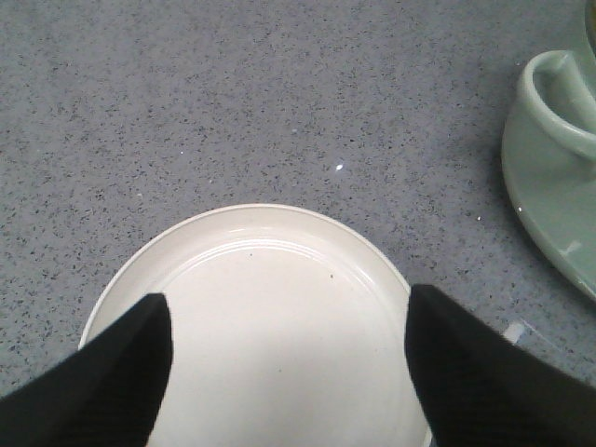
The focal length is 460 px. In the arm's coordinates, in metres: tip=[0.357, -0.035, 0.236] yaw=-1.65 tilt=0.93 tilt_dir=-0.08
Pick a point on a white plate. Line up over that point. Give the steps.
White plate: pixel (289, 306)
Spot straight below the gripper: (279, 413)
Error right in the picture: about 0.005 m
Error up in the picture: about 0.062 m
Picture right, in the arm's axes = (cos(yaw), sin(yaw)) = (cos(-1.65), sin(-1.65)) = (-0.079, -0.997)
Picture up, in the arm's axes = (-sin(yaw), cos(yaw)) = (0.997, -0.079)
Move = error right * picture right + error up * picture up = 0.005 * (-0.079, -0.997) + 0.062 * (0.997, -0.079) = (0.061, -0.010) m
New position = tip + move = (0.357, -0.035) + (0.061, -0.010) = (0.418, -0.045) m
Length of the move = sqrt(0.061^2 + (-0.010)^2) = 0.062 m
Lined up before moving (within 0.02 m)? 0.062 >= 0.02, so no
